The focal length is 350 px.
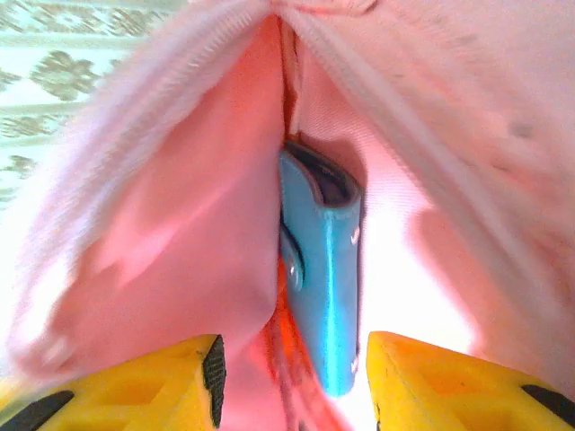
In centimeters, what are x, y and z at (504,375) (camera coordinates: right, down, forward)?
(4.0, 3.0, 6.5)

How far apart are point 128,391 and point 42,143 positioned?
0.533 metres

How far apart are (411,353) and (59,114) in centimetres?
53.3

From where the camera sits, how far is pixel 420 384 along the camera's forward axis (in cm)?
6.3

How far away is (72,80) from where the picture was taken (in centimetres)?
43.2

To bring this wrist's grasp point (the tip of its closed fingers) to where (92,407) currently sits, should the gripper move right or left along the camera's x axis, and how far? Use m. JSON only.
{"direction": "left", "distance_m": 0.035}

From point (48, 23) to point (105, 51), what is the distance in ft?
0.202

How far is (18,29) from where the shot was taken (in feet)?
1.203

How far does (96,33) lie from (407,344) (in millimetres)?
476

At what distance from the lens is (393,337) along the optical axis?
0.280ft

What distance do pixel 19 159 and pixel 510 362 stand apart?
0.597m

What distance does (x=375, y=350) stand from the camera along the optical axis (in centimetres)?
8.4

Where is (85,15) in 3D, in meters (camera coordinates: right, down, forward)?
(-0.227, -0.222, 0.385)

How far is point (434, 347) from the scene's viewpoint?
78 millimetres

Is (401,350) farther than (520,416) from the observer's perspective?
Yes

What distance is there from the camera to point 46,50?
0.394m

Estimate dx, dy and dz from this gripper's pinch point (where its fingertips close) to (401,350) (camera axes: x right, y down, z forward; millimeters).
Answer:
(24, -5, -15)

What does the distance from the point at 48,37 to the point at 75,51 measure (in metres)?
0.028

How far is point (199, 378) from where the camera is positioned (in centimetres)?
7.1

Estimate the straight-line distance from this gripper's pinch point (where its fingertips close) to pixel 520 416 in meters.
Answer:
0.052

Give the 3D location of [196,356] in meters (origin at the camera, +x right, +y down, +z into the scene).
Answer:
(-0.021, 0.031, 0.076)

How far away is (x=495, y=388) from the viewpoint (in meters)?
0.062
